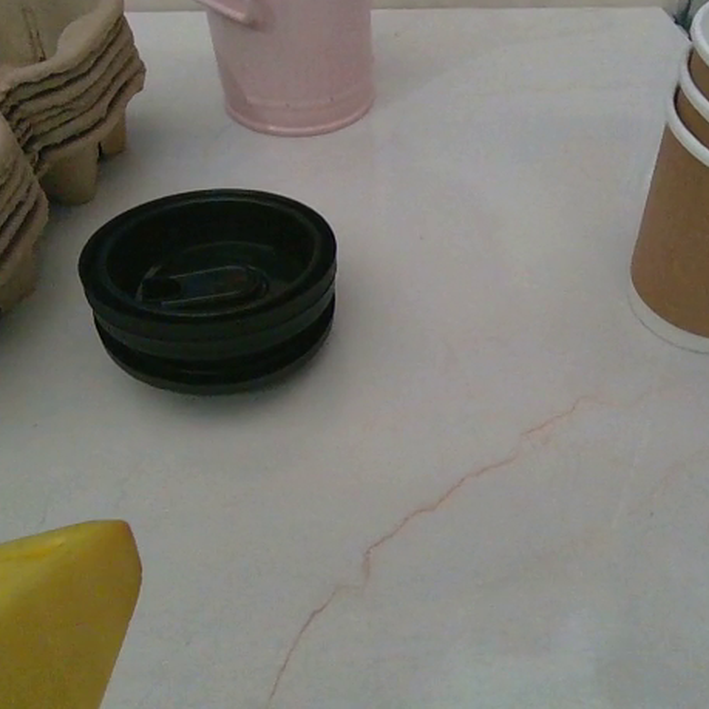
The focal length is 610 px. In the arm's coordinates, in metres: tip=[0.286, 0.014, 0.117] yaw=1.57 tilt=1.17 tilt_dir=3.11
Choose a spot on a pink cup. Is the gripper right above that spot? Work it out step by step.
Pink cup: pixel (291, 28)
Going straight down, the gripper lands at: (416, 691)
Error right in the image ≈ -0.071 m
Error up in the image ≈ 0.280 m
Image right, in the arm's axes = (cos(yaw), sin(yaw)) = (cos(1.57), sin(1.57)) = (0.001, 1.000)
Image up, in the arm's axes = (-sin(yaw), cos(yaw)) = (-1.000, 0.001)
Move = error right * image right + error up * image up = -0.071 * (0.001, 1.000) + 0.280 * (-1.000, 0.001) = (-0.280, -0.071) m
Goal = tip + move = (0.286, 0.014) + (-0.280, -0.071) = (0.006, -0.057) m
Length of the move = sqrt((-0.280)^2 + (-0.071)^2) = 0.289 m
Lined up (within 0.02 m)? 0.289 >= 0.02, so no
